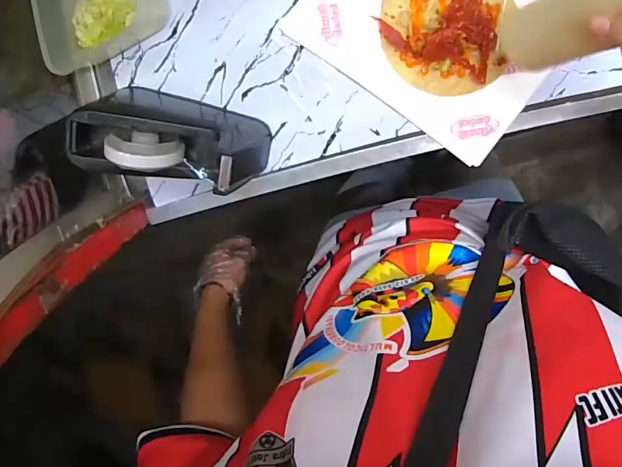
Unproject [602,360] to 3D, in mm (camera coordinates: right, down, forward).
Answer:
(176, 85, 221)

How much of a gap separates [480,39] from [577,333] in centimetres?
29.5

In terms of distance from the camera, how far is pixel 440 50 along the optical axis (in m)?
0.389

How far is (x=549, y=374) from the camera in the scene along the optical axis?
222mm

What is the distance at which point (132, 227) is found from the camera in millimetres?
476

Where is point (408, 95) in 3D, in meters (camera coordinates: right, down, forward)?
(0.096, -0.140, 0.419)

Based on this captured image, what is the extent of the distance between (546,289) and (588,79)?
255mm

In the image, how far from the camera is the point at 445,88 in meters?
0.407

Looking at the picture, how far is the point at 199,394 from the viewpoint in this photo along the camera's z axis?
476mm

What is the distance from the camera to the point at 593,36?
8.28 inches

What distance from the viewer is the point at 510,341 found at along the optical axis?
0.263 metres

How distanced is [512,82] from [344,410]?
1.159 ft

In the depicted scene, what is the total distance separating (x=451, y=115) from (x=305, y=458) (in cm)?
35.1

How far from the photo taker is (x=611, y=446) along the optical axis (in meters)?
0.168

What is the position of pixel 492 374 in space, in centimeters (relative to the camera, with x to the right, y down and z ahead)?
(10.8, 9.0, 24.5)

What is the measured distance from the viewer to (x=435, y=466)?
20.6 cm

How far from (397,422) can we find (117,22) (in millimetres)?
485

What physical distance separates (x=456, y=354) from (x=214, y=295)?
0.441m
